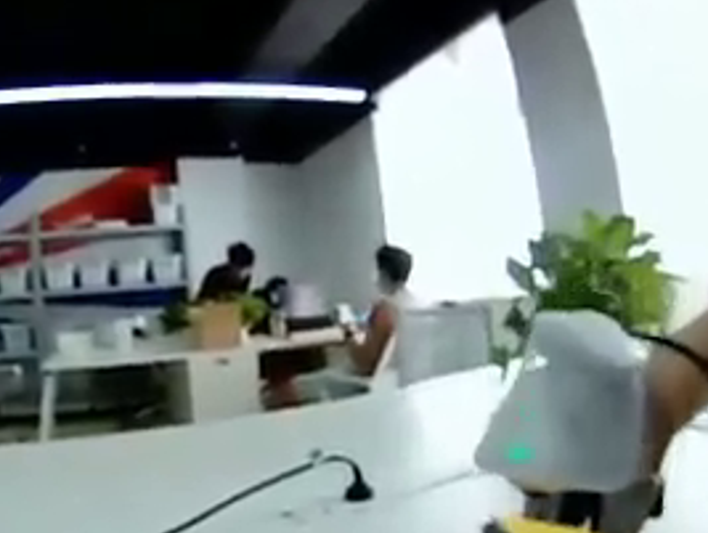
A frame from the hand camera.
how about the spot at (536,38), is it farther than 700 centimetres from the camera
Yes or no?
no
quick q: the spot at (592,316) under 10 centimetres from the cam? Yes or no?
no
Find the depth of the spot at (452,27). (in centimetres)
358.3 centimetres
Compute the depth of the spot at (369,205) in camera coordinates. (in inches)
192.0 inches
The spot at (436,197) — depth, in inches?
161.1 inches
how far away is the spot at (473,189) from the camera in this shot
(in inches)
148.0 inches
